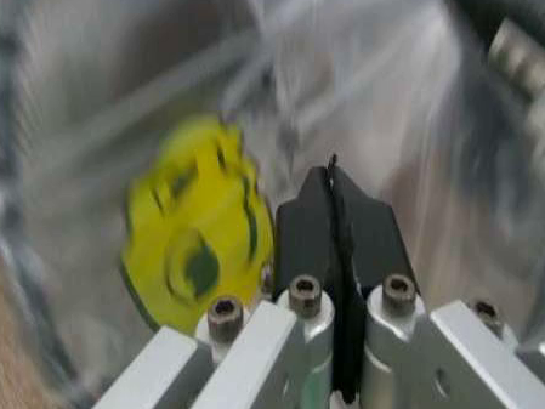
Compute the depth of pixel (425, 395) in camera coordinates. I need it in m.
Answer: 0.080
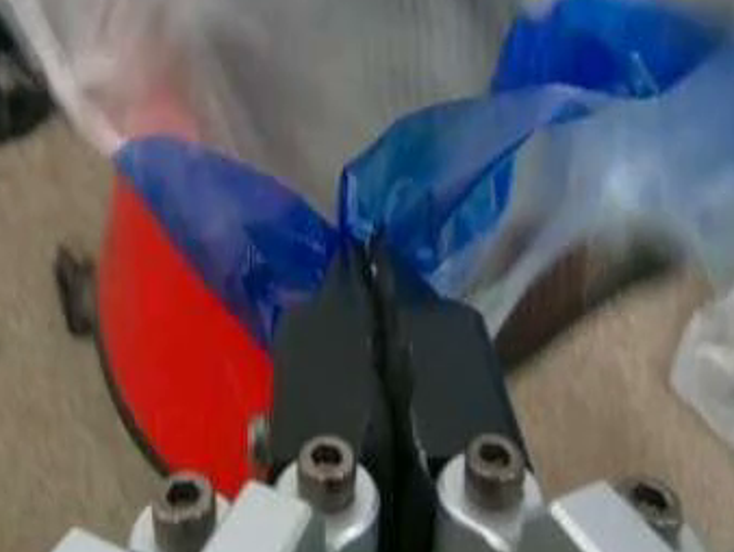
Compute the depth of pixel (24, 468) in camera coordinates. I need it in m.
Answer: 0.423
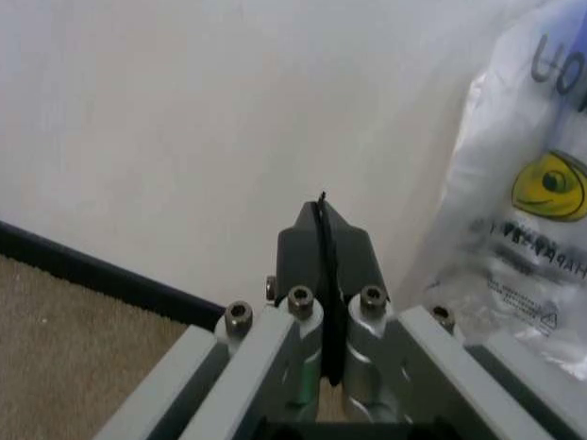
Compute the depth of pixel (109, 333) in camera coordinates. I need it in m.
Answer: 0.468
